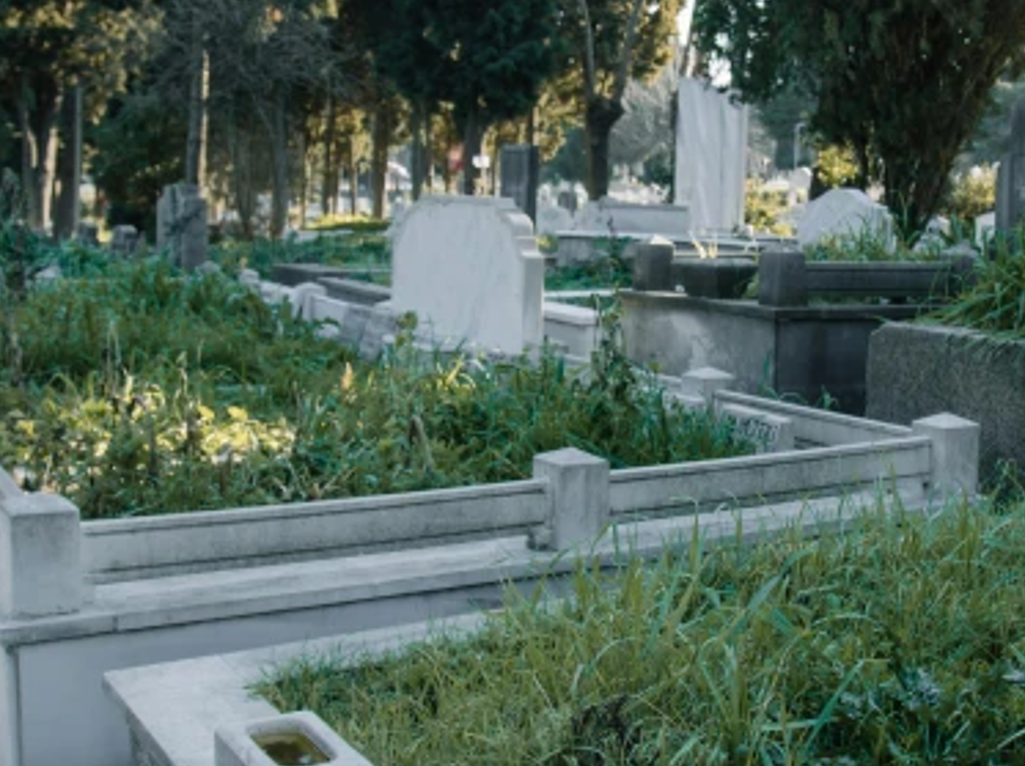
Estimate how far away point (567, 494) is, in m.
4.527
